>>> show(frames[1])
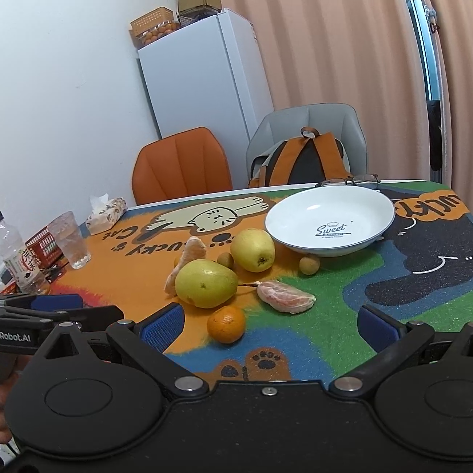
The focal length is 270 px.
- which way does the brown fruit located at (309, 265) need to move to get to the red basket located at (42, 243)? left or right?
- Left
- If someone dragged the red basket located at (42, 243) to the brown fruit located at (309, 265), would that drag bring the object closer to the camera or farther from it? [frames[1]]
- Closer
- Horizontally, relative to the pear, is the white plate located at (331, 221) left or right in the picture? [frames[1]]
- Right
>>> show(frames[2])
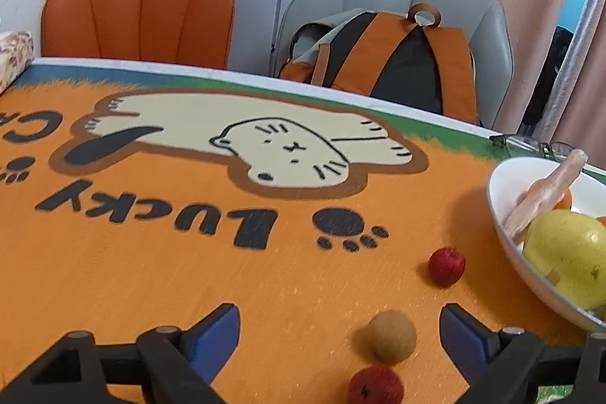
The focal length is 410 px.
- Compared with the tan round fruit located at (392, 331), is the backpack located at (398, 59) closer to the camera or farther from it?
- Farther
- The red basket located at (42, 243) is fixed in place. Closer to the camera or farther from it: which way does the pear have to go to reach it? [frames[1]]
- Farther
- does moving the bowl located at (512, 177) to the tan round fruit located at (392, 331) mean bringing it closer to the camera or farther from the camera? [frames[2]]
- Closer
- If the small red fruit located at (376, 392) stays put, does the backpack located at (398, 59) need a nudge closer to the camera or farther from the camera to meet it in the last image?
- Closer
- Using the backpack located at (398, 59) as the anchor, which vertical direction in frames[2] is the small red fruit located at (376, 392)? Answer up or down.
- Down
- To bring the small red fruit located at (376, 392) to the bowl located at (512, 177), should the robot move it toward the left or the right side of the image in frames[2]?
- Right
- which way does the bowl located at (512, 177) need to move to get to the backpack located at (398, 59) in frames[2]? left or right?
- Left
